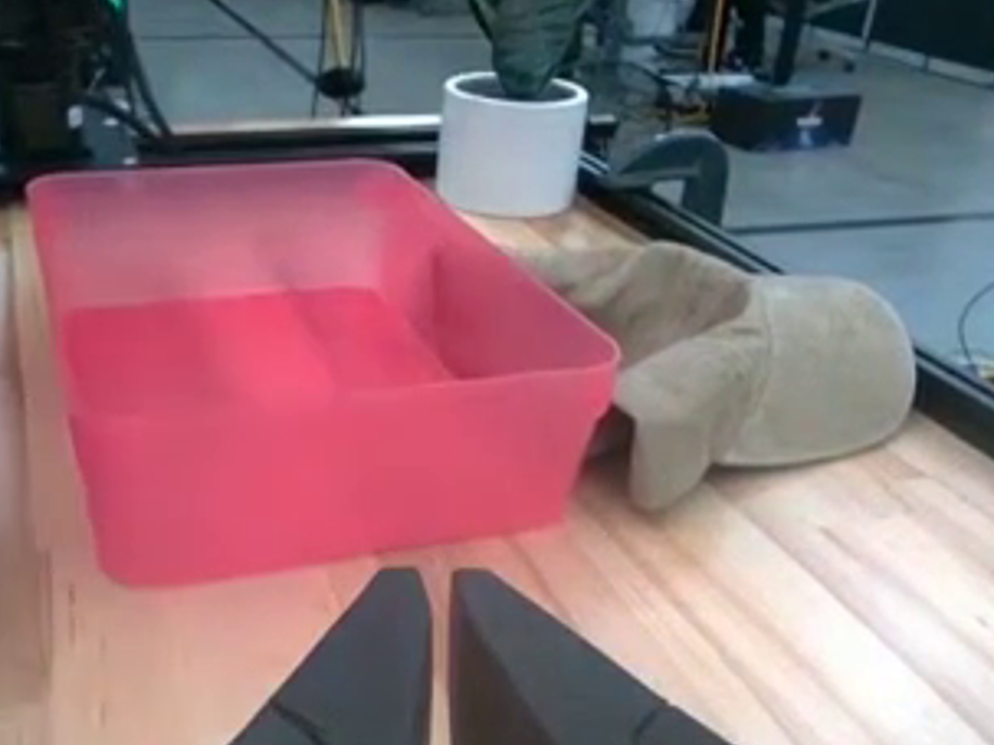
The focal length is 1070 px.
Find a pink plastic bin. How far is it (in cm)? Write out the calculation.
Pixel: (310, 362)
Edge pixels: (65, 389), (567, 307)
Size in the image = √((567 - 65)² + (389 - 307)²) = 509 px
Physical size ≈ 21.6 cm
Distance from the camera = focal length × physical size / size in the image = 1070 × 21.6 / 509 = 45.4 cm
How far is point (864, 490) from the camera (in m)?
0.43
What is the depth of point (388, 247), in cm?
56.3
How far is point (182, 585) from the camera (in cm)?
35.6
